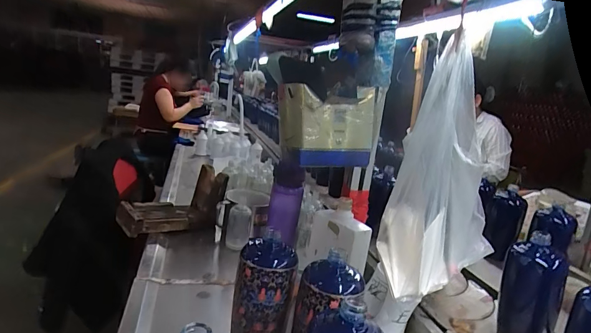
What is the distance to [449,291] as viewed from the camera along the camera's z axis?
776 millimetres

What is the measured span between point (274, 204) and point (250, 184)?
27.9 cm

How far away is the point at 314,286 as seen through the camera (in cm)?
46.4

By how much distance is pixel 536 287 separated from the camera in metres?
0.590

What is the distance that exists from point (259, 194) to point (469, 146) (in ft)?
2.191

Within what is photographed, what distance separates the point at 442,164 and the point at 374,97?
218mm

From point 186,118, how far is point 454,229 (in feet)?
7.698

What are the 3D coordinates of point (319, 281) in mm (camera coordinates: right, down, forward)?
(30, 145, 468)

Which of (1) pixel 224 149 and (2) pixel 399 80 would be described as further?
(2) pixel 399 80

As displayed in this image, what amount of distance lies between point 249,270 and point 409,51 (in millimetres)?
1930

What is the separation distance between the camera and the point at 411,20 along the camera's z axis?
1826 millimetres

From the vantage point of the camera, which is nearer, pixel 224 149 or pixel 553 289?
pixel 553 289

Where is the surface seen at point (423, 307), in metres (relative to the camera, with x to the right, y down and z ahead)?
(0.233, 0.256, 0.677)

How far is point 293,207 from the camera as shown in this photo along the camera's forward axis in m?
0.847

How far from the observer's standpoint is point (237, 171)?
1259mm

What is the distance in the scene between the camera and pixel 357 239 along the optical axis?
63.5 centimetres

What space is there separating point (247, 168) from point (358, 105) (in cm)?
66.7

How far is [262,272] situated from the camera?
0.487m

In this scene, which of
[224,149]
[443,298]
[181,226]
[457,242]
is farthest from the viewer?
[224,149]

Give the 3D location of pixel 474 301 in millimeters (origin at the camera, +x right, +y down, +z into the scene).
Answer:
(358, 270, 743)

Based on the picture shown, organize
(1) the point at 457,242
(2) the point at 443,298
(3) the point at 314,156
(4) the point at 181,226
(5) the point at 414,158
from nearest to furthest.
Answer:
1. (5) the point at 414,158
2. (1) the point at 457,242
3. (3) the point at 314,156
4. (2) the point at 443,298
5. (4) the point at 181,226

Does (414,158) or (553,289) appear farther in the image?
(553,289)

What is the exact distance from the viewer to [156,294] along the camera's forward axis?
0.697 meters
